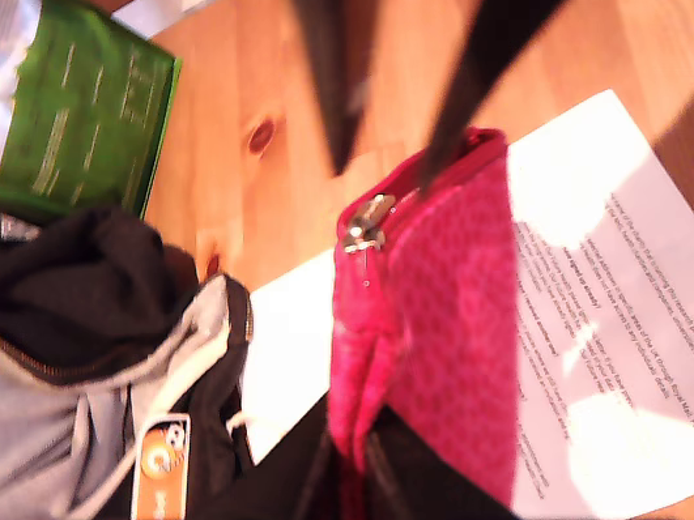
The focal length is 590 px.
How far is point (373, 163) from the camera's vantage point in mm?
413

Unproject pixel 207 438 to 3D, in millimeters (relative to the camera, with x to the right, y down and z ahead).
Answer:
(-94, 120, 393)

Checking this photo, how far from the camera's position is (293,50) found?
0.48 metres

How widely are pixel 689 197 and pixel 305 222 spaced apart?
0.778 ft

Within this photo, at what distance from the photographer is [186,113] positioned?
1.714 ft

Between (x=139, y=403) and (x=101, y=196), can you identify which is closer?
(x=139, y=403)

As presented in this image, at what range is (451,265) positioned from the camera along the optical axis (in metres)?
0.16

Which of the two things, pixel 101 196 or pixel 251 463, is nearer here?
pixel 251 463

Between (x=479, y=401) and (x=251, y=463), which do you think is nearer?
(x=479, y=401)

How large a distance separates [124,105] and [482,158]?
40.3 cm

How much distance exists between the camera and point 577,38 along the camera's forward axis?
0.37 metres

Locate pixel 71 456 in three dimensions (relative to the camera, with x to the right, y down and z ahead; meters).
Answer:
(-0.185, 0.132, 0.390)

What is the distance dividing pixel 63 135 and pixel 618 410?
1.358 ft

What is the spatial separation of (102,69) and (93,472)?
0.31 m

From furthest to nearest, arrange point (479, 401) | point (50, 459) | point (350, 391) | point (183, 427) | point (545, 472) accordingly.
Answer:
point (183, 427)
point (50, 459)
point (545, 472)
point (479, 401)
point (350, 391)

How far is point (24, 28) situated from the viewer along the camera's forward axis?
0.42 metres

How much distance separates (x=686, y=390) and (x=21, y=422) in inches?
15.55

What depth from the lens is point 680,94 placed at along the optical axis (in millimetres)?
330

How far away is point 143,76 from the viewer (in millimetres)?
506

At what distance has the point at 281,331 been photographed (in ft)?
1.36

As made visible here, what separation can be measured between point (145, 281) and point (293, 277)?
0.339 feet

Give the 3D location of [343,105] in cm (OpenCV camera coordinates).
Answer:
(-0.1, -2.7, 10.3)

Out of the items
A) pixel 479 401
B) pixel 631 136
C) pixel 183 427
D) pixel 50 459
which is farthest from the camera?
pixel 183 427
